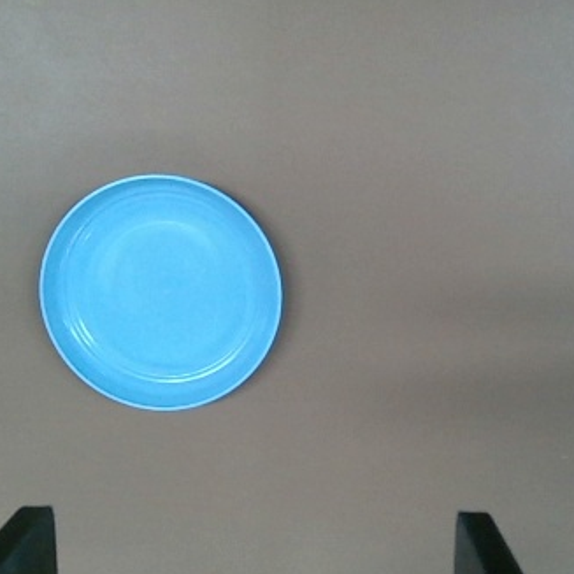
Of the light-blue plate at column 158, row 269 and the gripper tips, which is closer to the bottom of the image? The gripper tips are closer to the bottom edge than the light-blue plate at column 158, row 269.
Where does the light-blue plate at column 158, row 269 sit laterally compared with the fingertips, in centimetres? It comes to 10.9 centimetres to the left.
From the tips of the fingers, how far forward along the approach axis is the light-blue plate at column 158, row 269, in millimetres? Something like 414 millimetres.
